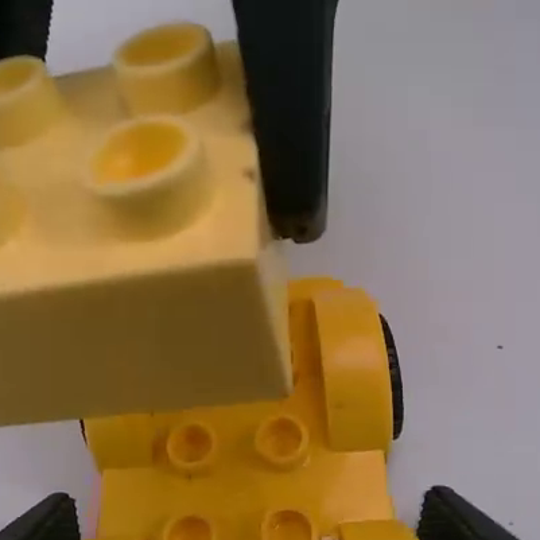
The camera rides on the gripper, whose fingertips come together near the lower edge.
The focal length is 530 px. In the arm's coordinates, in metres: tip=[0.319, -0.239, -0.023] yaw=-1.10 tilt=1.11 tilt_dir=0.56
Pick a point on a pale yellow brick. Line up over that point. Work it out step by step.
Pale yellow brick: pixel (81, 323)
Spot straight below the gripper: (249, 519)
Offset right in the picture ≈ -0.003 m
Offset up in the picture ≈ -0.004 m
Picture right, in the arm's axes = (cos(yaw), sin(yaw)) = (cos(-1.10), sin(-1.10)) = (0.454, -0.891)
Picture up, in the arm's axes = (-sin(yaw), cos(yaw)) = (0.891, 0.454)
Move = offset right × picture right + offset up × picture up = -0.003 × (0.454, -0.891) + (-0.004) × (0.891, 0.454) = (-0.005, 0.001) m
Target = tip + move = (0.319, -0.239) + (-0.005, 0.001) = (0.314, -0.238) m
Distance to move = √((-0.005)² + 0.001²) = 0.005 m
Already lined up (within 0.02 m)? 0.005 < 0.02, so yes
